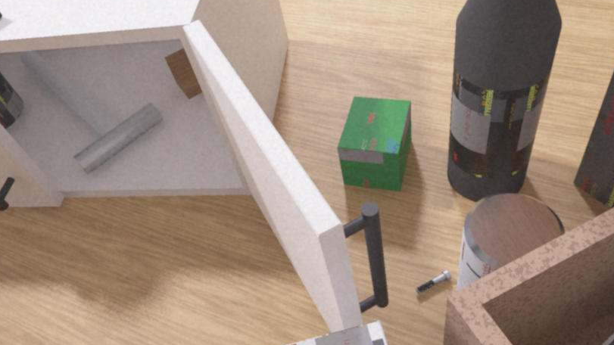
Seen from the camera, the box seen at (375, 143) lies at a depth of 51.0 centimeters.
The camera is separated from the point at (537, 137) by 55.9 centimeters.
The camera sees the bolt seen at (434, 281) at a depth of 46.8 centimeters.
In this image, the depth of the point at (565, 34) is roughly 65.2 centimeters.
